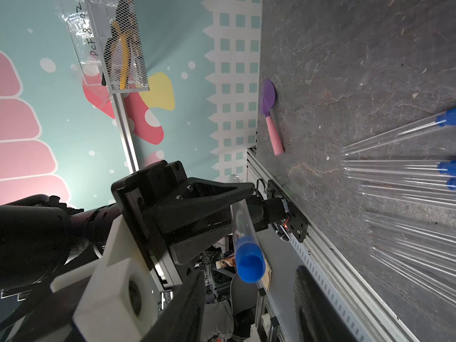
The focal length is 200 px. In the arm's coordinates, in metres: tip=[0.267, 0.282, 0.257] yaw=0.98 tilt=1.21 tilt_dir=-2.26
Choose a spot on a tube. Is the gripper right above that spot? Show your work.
Tube: pixel (455, 116)
Where the gripper would land: (255, 283)
Offset right in the image ≈ -0.048 m (measured in the arm's xy plane; from this camera angle, the point appears right of the landing spot)
Offset up in the image ≈ 0.059 m
Image right, in the arm's axes = (cos(yaw), sin(yaw)) = (cos(0.98), sin(0.98)) = (0.557, 0.830)
Image up, in the arm's axes = (-sin(yaw), cos(yaw)) = (-0.830, 0.557)
Move = offset right × image right + offset up × image up = -0.048 × (0.557, 0.830) + 0.059 × (-0.830, 0.557) = (-0.076, -0.007) m
Goal = tip + move = (0.267, 0.282) + (-0.076, -0.007) = (0.191, 0.275) m
Distance to move = √((-0.076)² + (-0.007)²) = 0.076 m
Lined up (within 0.02 m)? 0.076 ≥ 0.02, so no
